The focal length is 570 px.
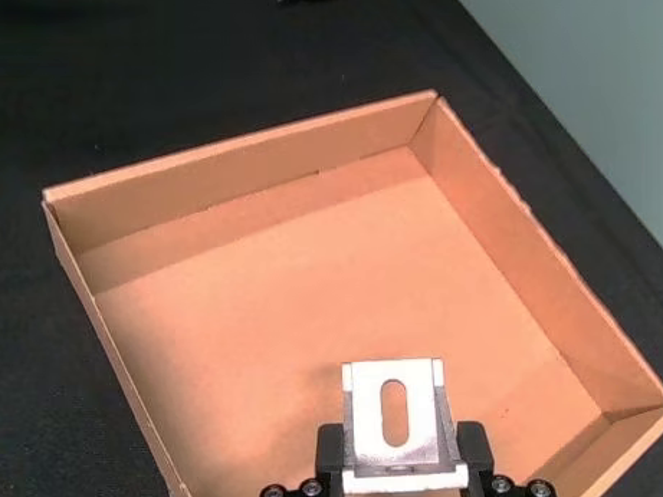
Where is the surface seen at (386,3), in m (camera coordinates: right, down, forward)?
(0.039, -0.176, 0.403)

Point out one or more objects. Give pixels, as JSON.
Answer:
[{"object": "angle iron", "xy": [391, 421]}]

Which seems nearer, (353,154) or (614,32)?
(353,154)

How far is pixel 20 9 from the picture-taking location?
0.982ft

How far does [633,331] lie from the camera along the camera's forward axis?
31.9cm

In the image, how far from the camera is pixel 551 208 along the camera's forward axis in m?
0.349

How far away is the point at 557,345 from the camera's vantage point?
0.963 ft

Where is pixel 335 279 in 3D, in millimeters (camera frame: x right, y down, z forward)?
(2, 15, 275)

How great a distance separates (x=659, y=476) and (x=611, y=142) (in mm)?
480

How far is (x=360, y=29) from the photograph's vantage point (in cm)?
38.0

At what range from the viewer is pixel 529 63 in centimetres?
71.9

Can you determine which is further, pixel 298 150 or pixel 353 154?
pixel 353 154

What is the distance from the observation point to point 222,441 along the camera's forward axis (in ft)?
0.732

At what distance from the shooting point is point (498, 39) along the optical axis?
0.749 m

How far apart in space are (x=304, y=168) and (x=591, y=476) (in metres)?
0.193

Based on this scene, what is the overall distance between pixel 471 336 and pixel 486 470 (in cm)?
14.3

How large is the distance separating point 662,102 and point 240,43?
483mm
